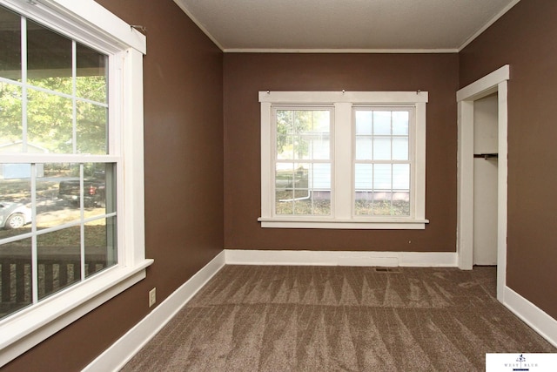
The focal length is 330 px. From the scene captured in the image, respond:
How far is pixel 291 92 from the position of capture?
419cm

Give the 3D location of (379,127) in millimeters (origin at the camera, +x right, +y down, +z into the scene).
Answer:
(1302, -755, 4238)

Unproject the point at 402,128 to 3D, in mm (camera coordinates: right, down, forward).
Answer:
(1603, -743, 4230)

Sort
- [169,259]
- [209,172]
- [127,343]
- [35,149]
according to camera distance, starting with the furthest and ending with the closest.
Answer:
[209,172] > [169,259] > [127,343] > [35,149]

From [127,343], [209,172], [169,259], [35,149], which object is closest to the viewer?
[35,149]

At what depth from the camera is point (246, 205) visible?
4.33 meters

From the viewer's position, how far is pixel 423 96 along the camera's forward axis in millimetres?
4113

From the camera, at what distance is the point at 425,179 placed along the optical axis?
164 inches

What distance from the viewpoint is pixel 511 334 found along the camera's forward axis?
8.00ft

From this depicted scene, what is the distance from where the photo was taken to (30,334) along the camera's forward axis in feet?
4.67

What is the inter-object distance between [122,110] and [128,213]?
68 centimetres

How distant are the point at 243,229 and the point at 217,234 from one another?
416mm

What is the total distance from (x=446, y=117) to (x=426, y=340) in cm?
286

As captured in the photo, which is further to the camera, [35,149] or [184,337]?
[184,337]

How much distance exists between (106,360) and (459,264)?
3.89 m

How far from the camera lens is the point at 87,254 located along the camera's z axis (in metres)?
1.90

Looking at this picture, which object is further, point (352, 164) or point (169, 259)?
point (352, 164)

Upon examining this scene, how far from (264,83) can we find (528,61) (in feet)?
9.01

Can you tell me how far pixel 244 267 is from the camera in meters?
4.13

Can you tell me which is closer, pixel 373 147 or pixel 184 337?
pixel 184 337

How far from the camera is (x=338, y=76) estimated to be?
419 cm

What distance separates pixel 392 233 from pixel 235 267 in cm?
206

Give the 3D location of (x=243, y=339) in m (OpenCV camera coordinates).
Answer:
(-0.26, 1.12, 2.38)
